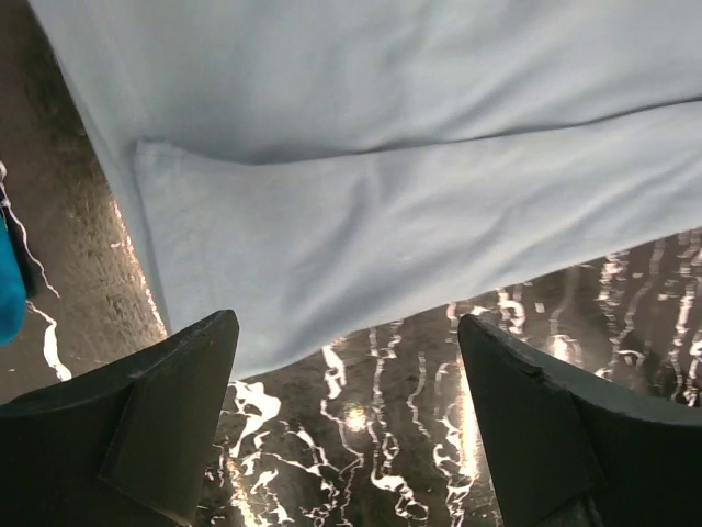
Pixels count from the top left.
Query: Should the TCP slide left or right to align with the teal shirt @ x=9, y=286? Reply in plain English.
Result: Going by the photo, left.
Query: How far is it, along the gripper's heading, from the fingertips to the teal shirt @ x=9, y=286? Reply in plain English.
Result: 33 millimeters from the fingertips.
